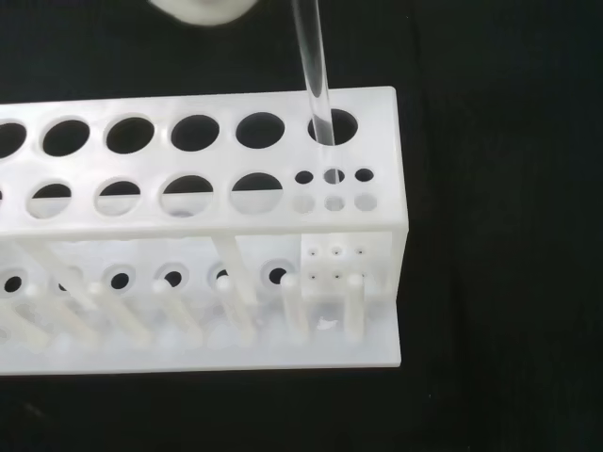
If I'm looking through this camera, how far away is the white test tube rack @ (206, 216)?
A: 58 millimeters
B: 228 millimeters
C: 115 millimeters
B
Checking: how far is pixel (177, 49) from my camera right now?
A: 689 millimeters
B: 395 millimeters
B
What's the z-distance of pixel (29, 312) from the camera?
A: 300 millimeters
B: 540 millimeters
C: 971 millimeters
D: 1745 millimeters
A
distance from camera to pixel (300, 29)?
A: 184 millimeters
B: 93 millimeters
A
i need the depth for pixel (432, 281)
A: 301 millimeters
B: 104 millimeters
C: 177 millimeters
A
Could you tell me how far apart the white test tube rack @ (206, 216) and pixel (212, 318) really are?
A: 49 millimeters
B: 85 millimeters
B
